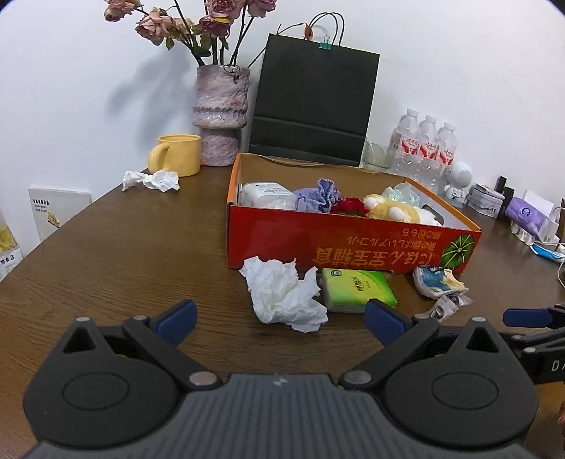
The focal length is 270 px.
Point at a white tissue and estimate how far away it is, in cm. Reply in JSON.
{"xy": [279, 297], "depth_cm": 21.0}
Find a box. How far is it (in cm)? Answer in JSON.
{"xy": [318, 239], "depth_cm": 25.8}
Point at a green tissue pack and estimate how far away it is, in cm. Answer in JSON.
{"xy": [348, 289], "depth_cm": 23.2}
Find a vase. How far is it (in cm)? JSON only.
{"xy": [220, 102], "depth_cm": 51.5}
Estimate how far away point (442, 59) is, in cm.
52.0
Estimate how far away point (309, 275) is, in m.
0.221
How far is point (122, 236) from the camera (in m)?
0.291
